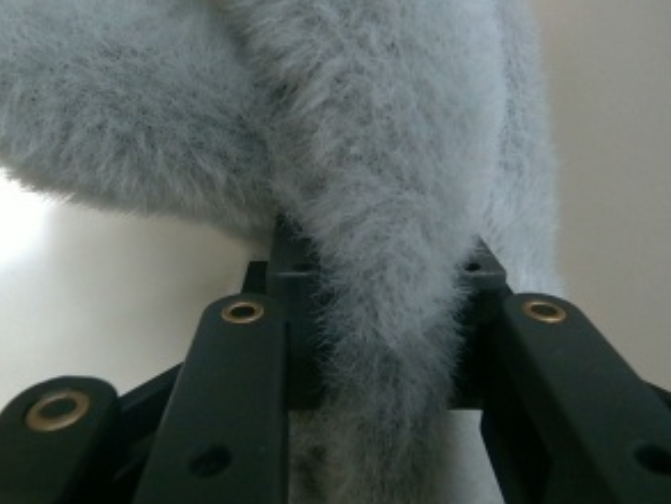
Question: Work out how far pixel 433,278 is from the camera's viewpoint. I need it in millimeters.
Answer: 85 mm or so.

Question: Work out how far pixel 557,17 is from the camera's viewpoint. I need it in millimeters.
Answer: 264 mm or so.

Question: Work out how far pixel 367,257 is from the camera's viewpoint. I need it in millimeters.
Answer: 84 mm or so.

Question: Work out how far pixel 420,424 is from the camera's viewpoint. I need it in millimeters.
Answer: 84 mm or so.

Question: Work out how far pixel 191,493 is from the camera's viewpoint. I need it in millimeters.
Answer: 47 mm or so.

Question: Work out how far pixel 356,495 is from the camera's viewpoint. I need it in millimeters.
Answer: 85 mm or so.

